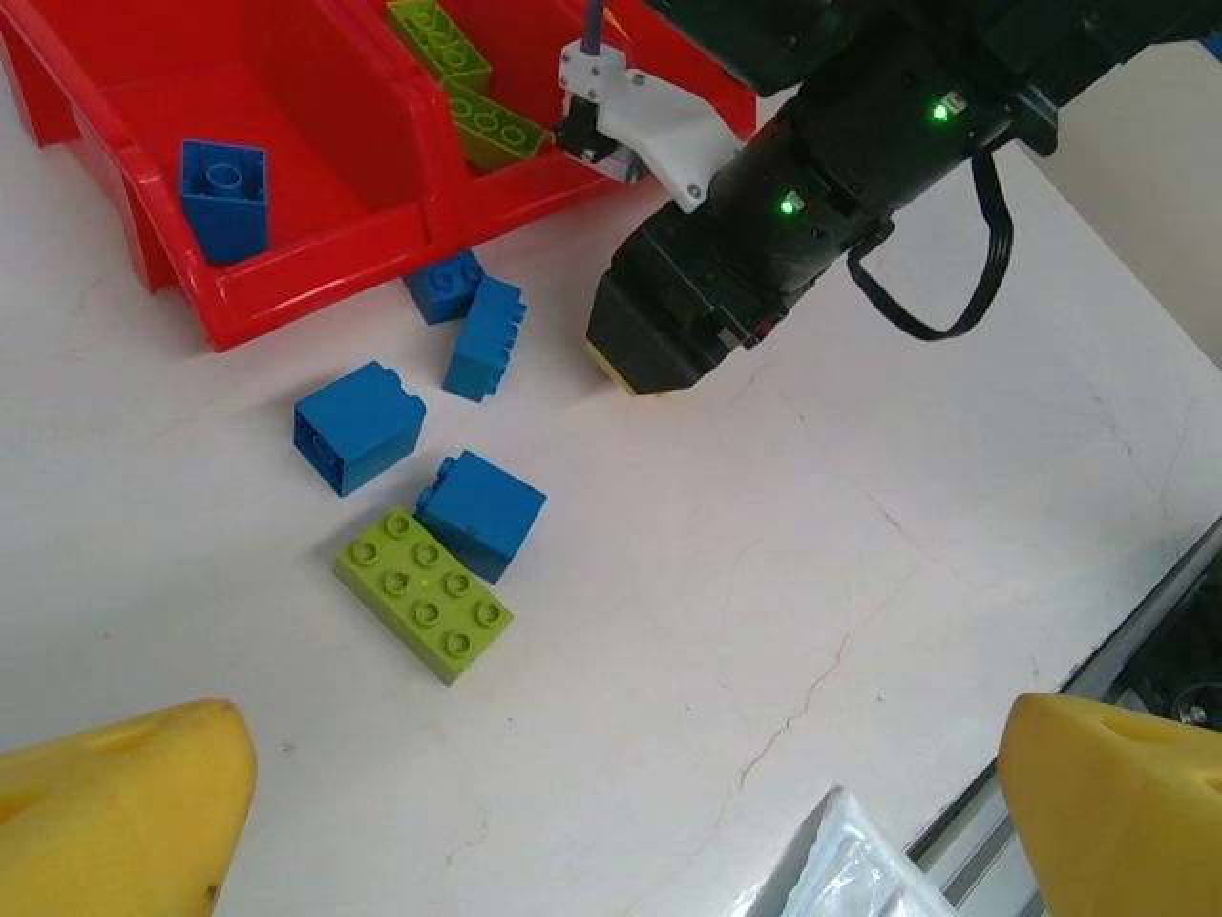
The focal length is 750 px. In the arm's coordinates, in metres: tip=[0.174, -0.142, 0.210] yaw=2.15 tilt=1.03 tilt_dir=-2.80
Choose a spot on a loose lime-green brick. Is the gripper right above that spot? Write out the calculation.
Loose lime-green brick: at (424, 595)
Spot straight below the gripper: (410, 844)
Gap right in the picture: about -0.008 m
Gap up in the picture: about 0.081 m
Picture right, in the arm's axes = (cos(yaw), sin(yaw)) = (cos(2.15), sin(2.15)) = (-0.547, 0.837)
Picture up, in the arm's axes = (-sin(yaw), cos(yaw)) = (-0.837, -0.547)
Move = gap right * picture right + gap up * picture up = -0.008 * (-0.547, 0.837) + 0.081 * (-0.837, -0.547) = (-0.063, -0.051) m
Goal = tip + move = (0.174, -0.142) + (-0.063, -0.051) = (0.111, -0.193) m
Length of the move = sqrt((-0.063)^2 + (-0.051)^2) = 0.081 m
Lined up (within 0.02 m)? 0.081 >= 0.02, so no
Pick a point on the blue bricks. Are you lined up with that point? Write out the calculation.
Blue bricks: at (358, 426)
Spot straight below the gripper: (410, 844)
Gap right in the picture: about -0.043 m
Gap up in the picture: about 0.139 m
Picture right, in the arm's axes = (cos(yaw), sin(yaw)) = (cos(2.15), sin(2.15)) = (-0.547, 0.837)
Picture up, in the arm's axes = (-sin(yaw), cos(yaw)) = (-0.837, -0.547)
Move = gap right * picture right + gap up * picture up = -0.043 * (-0.547, 0.837) + 0.139 * (-0.837, -0.547) = (-0.093, -0.112) m
Goal = tip + move = (0.174, -0.142) + (-0.093, -0.112) = (0.081, -0.254) m
Length of the move = sqrt((-0.093)^2 + (-0.112)^2) = 0.146 m
Lined up (within 0.02 m)? 0.146 >= 0.02, so no
